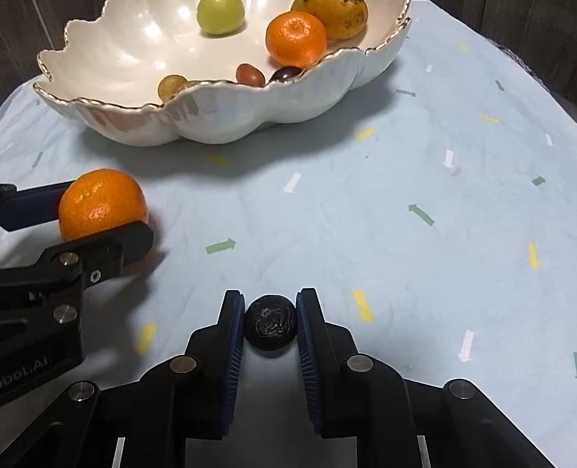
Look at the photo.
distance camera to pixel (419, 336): 5.1 inches
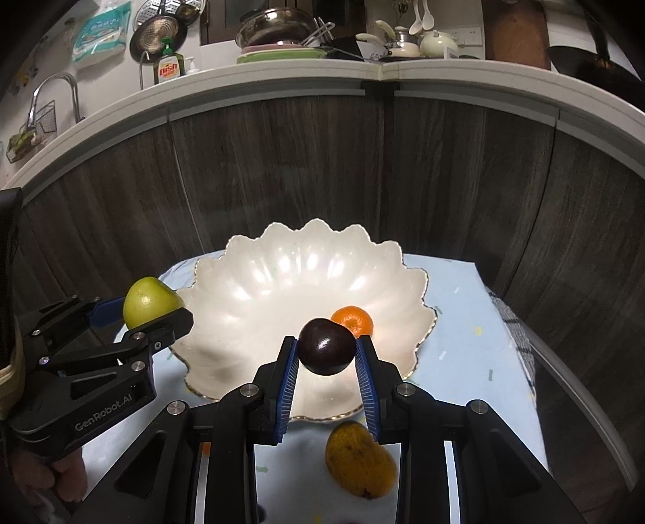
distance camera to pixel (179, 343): 8.3 inches
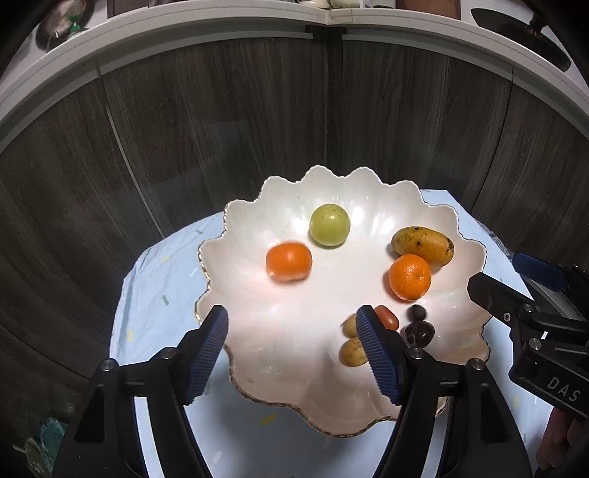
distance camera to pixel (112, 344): 7.1 inches
